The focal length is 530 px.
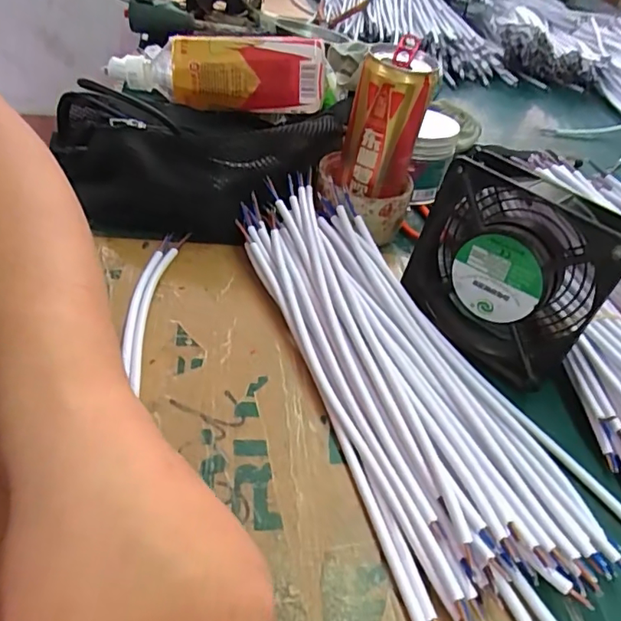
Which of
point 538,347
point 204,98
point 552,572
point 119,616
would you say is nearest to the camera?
point 119,616

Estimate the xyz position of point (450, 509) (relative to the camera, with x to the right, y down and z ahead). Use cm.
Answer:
(6.9, 9.9, 26.8)

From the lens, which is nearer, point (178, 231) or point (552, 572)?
point (552, 572)

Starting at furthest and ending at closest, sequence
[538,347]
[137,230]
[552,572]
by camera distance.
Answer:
1. [137,230]
2. [538,347]
3. [552,572]

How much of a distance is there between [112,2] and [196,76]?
1190 mm

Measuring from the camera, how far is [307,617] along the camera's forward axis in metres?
0.242

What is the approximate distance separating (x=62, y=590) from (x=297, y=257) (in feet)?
0.914

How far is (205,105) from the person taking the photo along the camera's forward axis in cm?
49.8

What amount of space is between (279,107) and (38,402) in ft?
1.323

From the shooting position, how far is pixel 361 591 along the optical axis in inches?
9.98

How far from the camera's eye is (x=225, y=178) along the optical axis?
404mm

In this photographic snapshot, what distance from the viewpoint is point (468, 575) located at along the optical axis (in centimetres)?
25.4

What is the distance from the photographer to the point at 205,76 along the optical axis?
0.470 meters

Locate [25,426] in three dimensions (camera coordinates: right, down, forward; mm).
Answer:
(-88, 36, 165)

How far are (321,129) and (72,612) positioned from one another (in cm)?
41.2

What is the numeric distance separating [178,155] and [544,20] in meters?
0.939

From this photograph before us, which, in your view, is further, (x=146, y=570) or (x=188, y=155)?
(x=188, y=155)

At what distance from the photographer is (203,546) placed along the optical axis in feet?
0.522

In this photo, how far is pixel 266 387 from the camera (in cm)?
33.0

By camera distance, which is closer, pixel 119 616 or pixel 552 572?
pixel 119 616

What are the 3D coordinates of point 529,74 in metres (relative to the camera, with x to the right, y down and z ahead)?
(0.366, -0.394, 0.879)

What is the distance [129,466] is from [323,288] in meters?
0.221

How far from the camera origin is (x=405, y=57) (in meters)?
0.395
